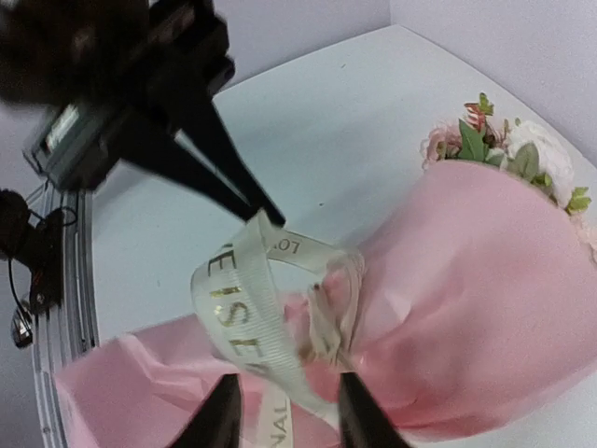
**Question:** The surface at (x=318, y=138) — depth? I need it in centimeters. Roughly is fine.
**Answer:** 43 centimeters

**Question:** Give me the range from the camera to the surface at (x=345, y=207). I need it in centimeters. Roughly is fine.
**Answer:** 36 centimeters

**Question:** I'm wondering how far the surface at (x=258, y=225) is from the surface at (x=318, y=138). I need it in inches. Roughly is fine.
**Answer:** 13 inches

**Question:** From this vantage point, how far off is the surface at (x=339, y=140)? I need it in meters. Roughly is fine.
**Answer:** 0.42 meters

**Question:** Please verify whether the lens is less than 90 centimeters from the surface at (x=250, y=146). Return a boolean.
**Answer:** True

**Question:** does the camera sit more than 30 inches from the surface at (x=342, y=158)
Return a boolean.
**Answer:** False

